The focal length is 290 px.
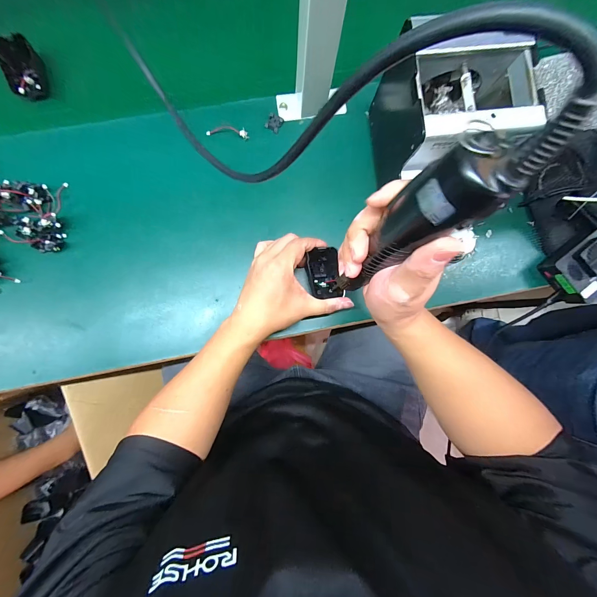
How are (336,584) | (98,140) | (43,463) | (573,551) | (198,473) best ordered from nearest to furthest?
(336,584)
(573,551)
(198,473)
(98,140)
(43,463)

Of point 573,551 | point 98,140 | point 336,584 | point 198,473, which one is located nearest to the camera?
point 336,584

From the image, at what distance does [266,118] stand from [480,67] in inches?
10.49

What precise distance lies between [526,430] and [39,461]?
2.549 feet

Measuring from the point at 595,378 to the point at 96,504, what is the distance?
599 mm

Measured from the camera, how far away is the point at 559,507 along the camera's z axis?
0.233 metres

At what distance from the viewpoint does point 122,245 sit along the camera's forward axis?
0.404m

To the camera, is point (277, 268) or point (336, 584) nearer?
point (336, 584)

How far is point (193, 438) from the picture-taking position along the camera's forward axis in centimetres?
33.0

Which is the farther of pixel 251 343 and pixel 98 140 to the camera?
pixel 98 140

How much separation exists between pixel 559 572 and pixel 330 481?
0.166 m

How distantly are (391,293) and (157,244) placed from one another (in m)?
0.329

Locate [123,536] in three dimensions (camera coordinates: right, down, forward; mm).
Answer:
(-150, 204, 251)

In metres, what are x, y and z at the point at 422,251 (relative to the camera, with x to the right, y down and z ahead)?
(0.080, -0.031, 0.191)

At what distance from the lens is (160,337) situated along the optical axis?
40.6 centimetres

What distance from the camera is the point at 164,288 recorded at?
40.7cm

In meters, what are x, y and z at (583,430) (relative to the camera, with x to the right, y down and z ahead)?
(0.373, 0.173, 0.384)

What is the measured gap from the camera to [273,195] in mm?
440

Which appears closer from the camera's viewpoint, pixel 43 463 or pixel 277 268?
pixel 277 268

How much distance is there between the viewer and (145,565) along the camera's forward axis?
216mm

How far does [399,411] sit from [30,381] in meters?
0.540

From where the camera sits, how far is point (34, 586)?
0.214 meters

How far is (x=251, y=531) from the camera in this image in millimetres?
230
